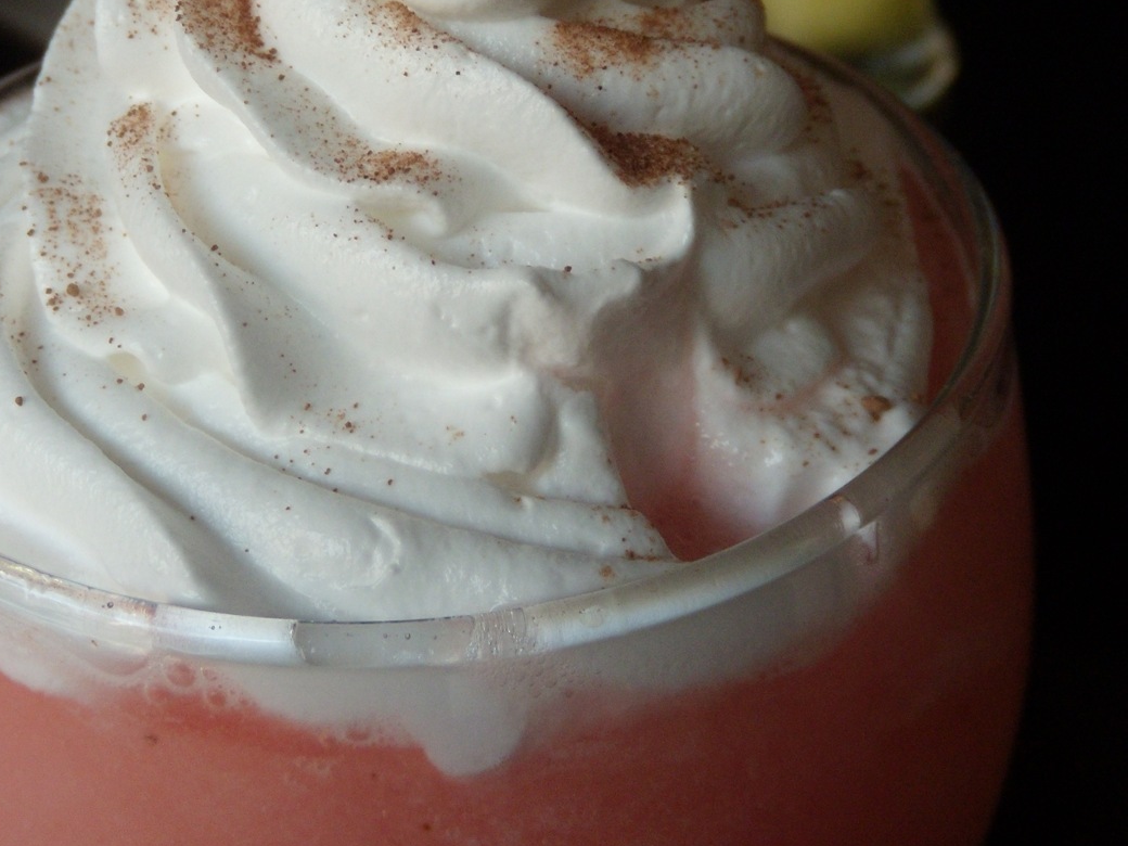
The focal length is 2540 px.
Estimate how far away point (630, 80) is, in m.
0.32
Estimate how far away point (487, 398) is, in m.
0.30
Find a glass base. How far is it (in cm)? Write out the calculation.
Position in the image: (915, 67)
Endpoints: (849, 64), (960, 60)
Apparent size = sqrt((960 - 849)**2 + (64 - 60)**2) = 111 px
Real size ~ 2.3 cm
Depth = focal length * real size / apparent size = 2540 * 2.3 / 111 = 52.6 cm
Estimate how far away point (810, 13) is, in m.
0.55
